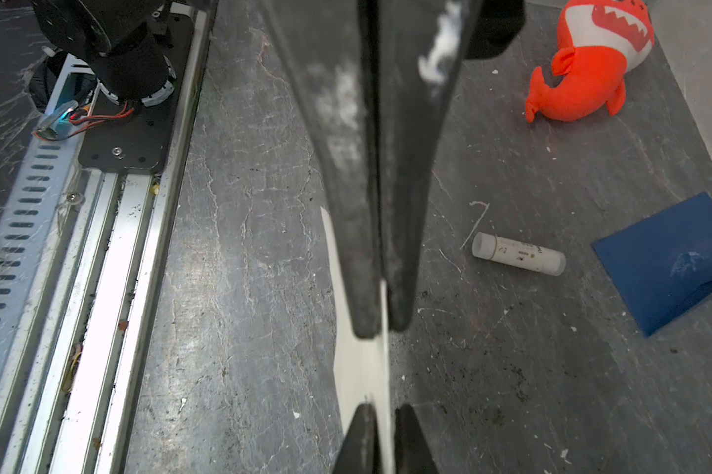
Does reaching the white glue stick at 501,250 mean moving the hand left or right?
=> It's right for the white glue stick at 501,250.
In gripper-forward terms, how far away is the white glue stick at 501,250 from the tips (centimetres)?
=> Around 23.8 centimetres forward.
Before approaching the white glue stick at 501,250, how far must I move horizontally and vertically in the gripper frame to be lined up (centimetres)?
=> It's 12.3 centimetres right and 8.7 centimetres down.
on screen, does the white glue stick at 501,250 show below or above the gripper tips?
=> The white glue stick at 501,250 appears above the gripper tips in the picture.
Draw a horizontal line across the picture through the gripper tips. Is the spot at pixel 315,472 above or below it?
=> In the picture, the spot at pixel 315,472 is below the gripper tips.
